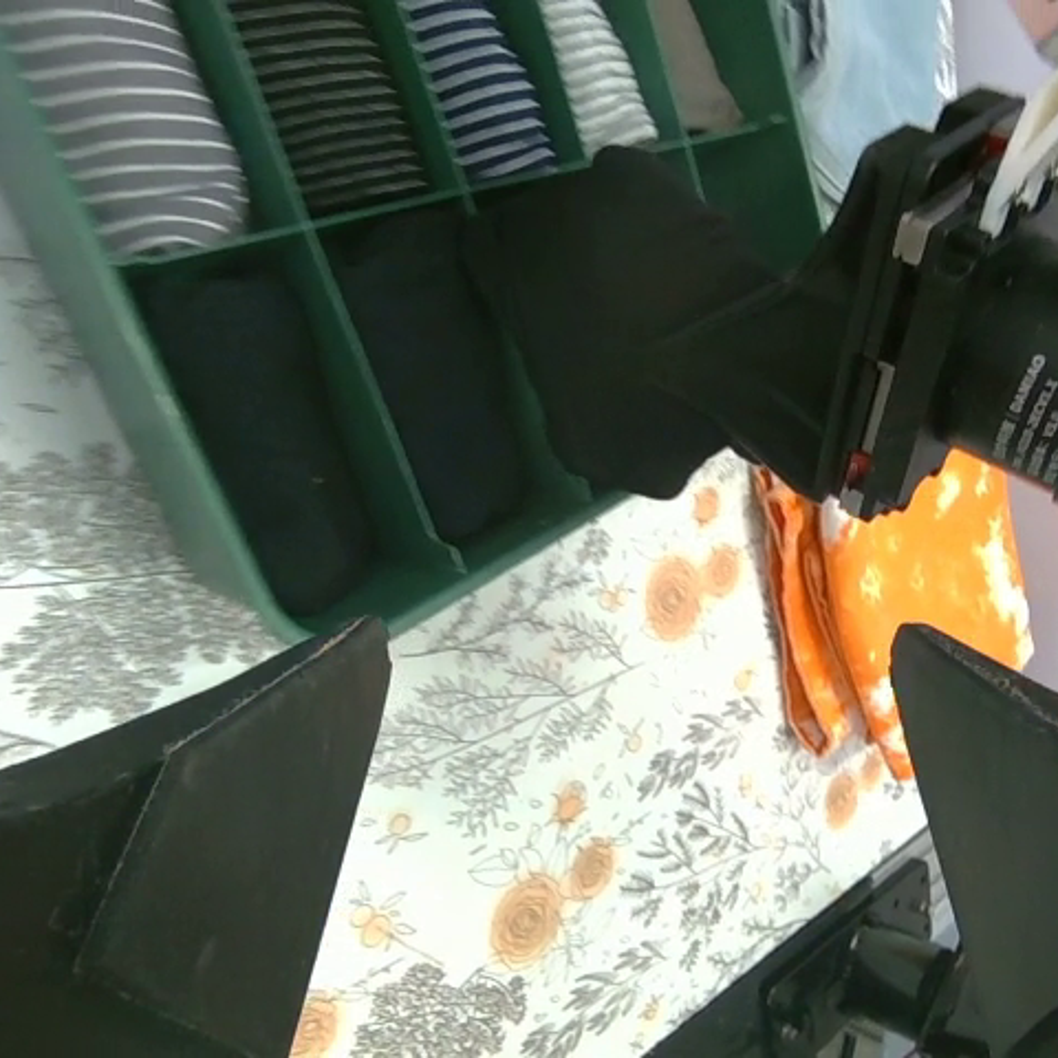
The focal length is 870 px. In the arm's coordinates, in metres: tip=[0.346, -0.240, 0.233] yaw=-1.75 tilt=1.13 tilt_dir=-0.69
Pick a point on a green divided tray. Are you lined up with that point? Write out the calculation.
Green divided tray: at (748, 170)
Going straight down, the gripper lands at: (198, 601)
Gap right in the image ≈ 0.214 m
Gap up in the image ≈ 0.199 m
Image right, in the arm's axes = (cos(yaw), sin(yaw)) = (cos(-1.75), sin(-1.75)) = (-0.178, -0.984)
Image up, in the arm's axes = (-sin(yaw), cos(yaw)) = (0.984, -0.178)
Move = gap right * image right + gap up * image up = 0.214 * (-0.178, -0.984) + 0.199 * (0.984, -0.178) = (0.158, -0.246) m
New position = tip + move = (0.346, -0.240) + (0.158, -0.246) = (0.504, -0.486) m
Distance to move = sqrt(0.158^2 + (-0.246)^2) = 0.292 m
Lined up (within 0.02 m)? 0.292 >= 0.02, so no
